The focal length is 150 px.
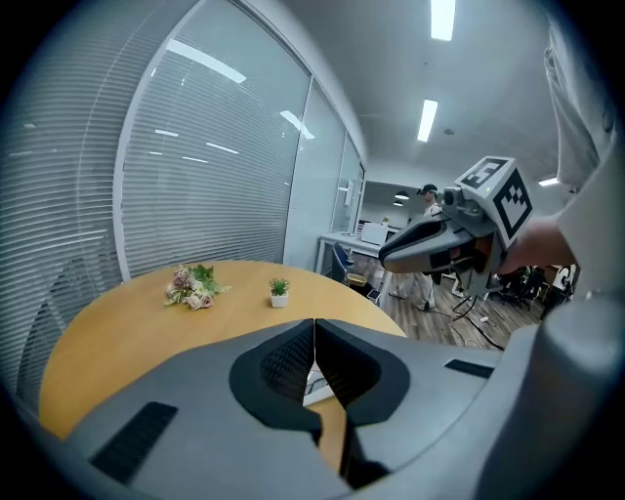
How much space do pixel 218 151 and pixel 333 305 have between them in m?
0.914

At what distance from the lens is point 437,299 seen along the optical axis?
2.140 m

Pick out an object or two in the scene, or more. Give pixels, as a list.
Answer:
- white case [315, 391]

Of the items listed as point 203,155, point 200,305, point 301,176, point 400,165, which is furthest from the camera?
point 400,165

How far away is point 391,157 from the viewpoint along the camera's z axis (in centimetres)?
325.0

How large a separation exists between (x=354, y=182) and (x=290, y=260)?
2.298 m

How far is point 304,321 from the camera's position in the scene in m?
0.101

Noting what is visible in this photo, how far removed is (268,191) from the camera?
3.286 ft

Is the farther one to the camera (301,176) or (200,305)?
(301,176)

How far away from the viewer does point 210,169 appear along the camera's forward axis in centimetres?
61.0

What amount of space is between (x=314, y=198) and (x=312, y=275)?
112.4 cm

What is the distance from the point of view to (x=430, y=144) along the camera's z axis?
267.2 cm

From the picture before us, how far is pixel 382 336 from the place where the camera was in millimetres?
72

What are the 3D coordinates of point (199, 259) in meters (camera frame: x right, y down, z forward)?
(-0.601, 0.053, 0.680)

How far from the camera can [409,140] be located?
2.777 metres

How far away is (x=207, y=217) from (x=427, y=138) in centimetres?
362.9

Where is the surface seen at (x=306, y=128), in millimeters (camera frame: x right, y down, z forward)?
(-52, -1129, 1148)

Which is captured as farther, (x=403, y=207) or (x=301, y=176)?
(x=403, y=207)
